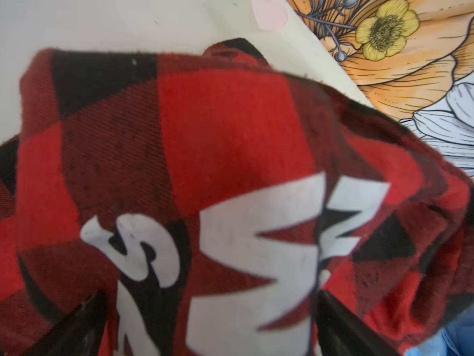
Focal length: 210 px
Prompt: The light blue cloth at (462, 349): left or right of the hand? Answer in a sentence.
Response: In the photo, the light blue cloth at (462, 349) is found to the right of the gripper.

Prompt: In the wrist cam view, is the light blue cloth at (462, 349) up or down from where the gripper points, and by how much? Answer in a sentence.
Response: In the gripper's frame, the light blue cloth at (462, 349) sits relative to its pointing line, up or down, at 229 millimeters down.

